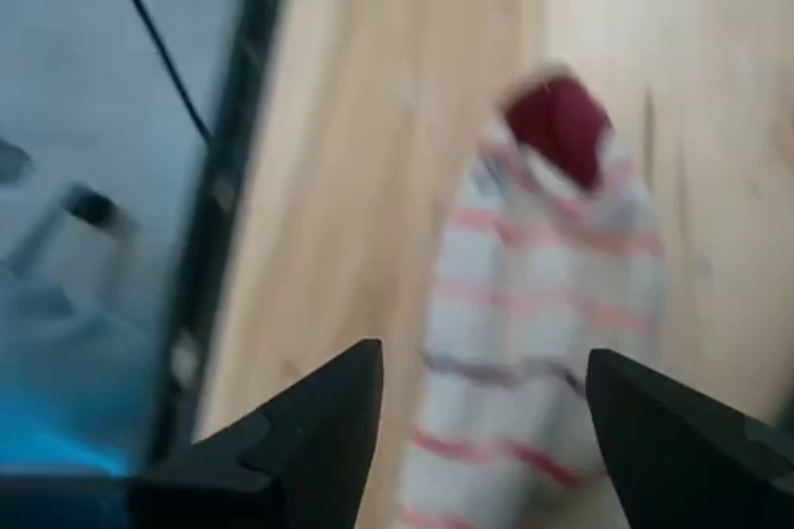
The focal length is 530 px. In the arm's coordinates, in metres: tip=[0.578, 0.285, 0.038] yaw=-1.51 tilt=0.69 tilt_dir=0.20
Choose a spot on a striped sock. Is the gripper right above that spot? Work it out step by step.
Striped sock: at (542, 347)
Where the gripper would land: (488, 403)
Offset right in the picture ≈ 0.015 m
Offset up in the picture ≈ 0.015 m
Picture right, in the arm's axes = (cos(yaw), sin(yaw)) = (cos(-1.51), sin(-1.51)) = (0.061, -0.998)
Picture up, in the arm's axes = (-sin(yaw), cos(yaw)) = (0.998, 0.061)
Move = offset right × picture right + offset up × picture up = 0.015 × (0.061, -0.998) + 0.015 × (0.998, 0.061) = (0.016, -0.014) m
Target = tip + move = (0.578, 0.285) + (0.016, -0.014) = (0.594, 0.271) m
Distance to move = √(0.016² + (-0.014)²) = 0.021 m
Lined up (within 0.02 m)? 0.021 ≥ 0.02, so no
